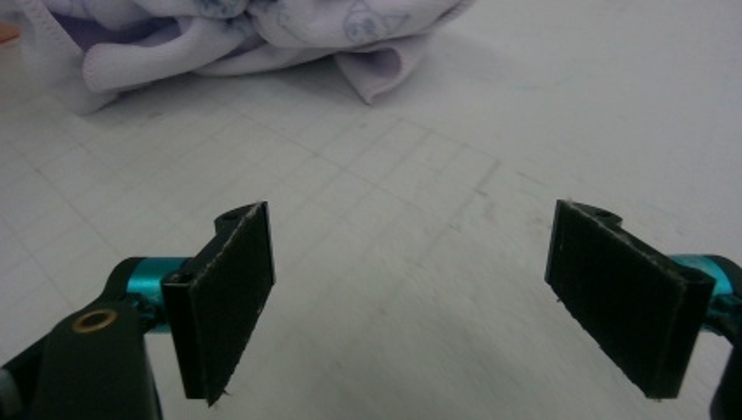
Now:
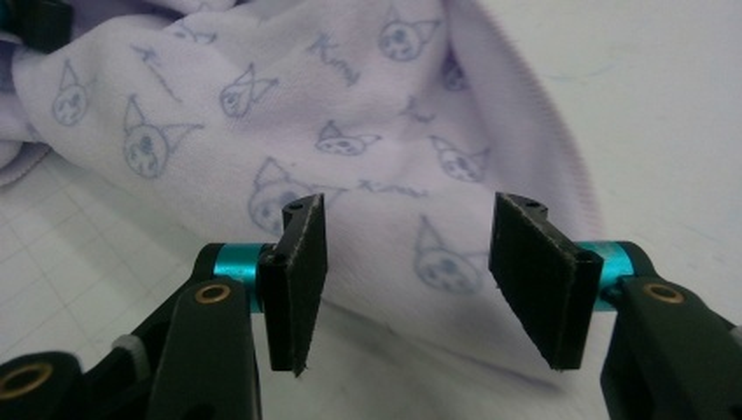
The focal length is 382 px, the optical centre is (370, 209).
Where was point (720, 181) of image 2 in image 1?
[677, 163]
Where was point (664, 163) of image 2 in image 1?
[626, 151]
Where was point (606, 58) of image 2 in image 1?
[568, 67]
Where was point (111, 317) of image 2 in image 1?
hidden
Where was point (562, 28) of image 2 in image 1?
[527, 45]
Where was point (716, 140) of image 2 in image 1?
[671, 130]
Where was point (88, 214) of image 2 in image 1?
[94, 223]
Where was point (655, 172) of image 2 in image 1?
[619, 159]
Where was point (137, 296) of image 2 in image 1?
hidden
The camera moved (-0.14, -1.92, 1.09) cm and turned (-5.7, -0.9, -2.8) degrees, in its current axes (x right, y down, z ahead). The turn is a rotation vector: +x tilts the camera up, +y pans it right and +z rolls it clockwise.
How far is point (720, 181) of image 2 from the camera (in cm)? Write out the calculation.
Match in image 1: (677, 163)
Lens distortion: small
With the camera's turn undone = (677, 163) rotated by (5.7, 0.9, 2.8) degrees = (695, 139)
Shift in y = 139 - 181 = -42 px
Pixels from centre = 139 - 209 = -70 px
Depth = (focal length · move down - pixels from centre · move ahead) / shift = (382 · (-1.92) - (-70) · 1.09) / (-42) = (-733.44 - (-76.3)) / (-42) = -657.14 / (-42) = 15.6 cm
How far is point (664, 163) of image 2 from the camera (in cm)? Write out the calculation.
Match in image 1: (626, 151)
Lens distortion: small
With the camera's turn undone = (626, 151) rotated by (5.7, 0.9, 2.8) degrees = (643, 124)
Shift in y = 124 - 163 = -39 px
Pixels from centre = 124 - 209 = -85 px
Depth = (focal length · move down - pixels from centre · move ahead) / shift = (382 · (-1.92) - (-85) · 1.09) / (-39) = (-733.44 - (-92.65)) / (-39) = -640.79 / (-39) = 16.4 cm
